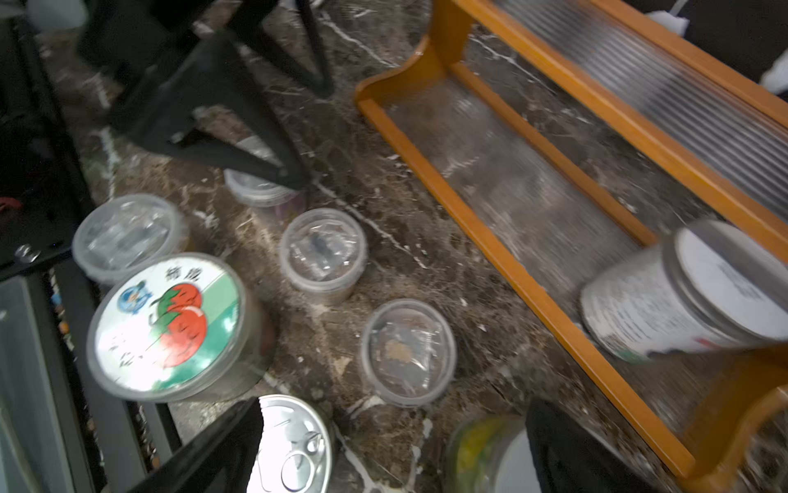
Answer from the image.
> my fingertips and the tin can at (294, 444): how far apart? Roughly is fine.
approx. 11 cm
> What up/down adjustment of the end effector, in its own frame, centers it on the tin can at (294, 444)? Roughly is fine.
down 8 cm
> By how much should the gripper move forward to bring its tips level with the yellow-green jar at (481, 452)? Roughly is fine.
approx. 4 cm
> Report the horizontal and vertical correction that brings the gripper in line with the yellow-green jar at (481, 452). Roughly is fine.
right 5 cm / down 9 cm
